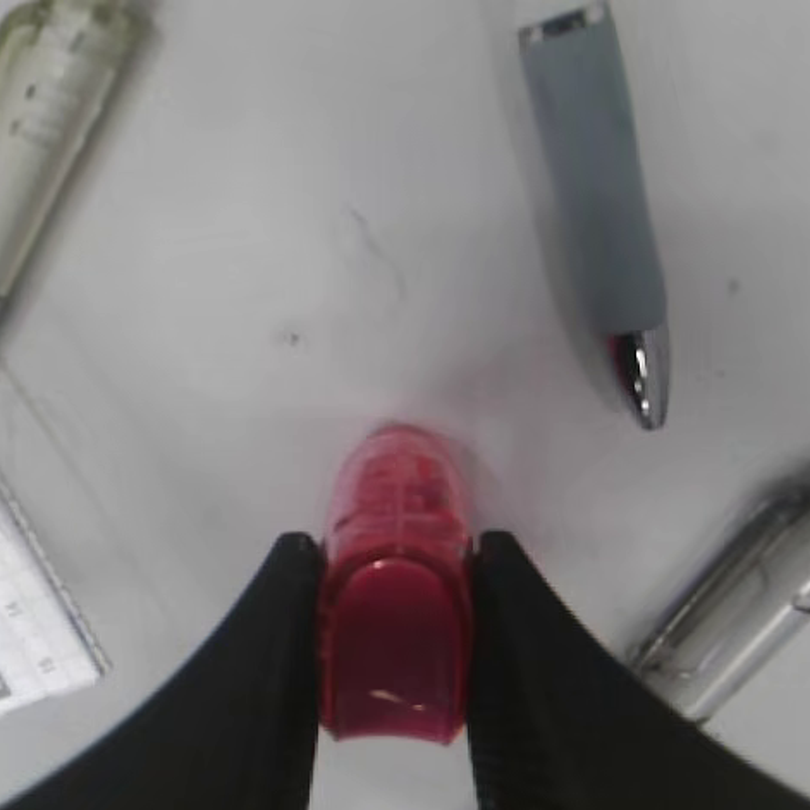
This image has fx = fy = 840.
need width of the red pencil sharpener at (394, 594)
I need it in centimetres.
1.8 cm
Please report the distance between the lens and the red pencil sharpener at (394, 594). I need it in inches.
3.9 in
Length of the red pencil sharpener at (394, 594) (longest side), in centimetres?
4.5 cm
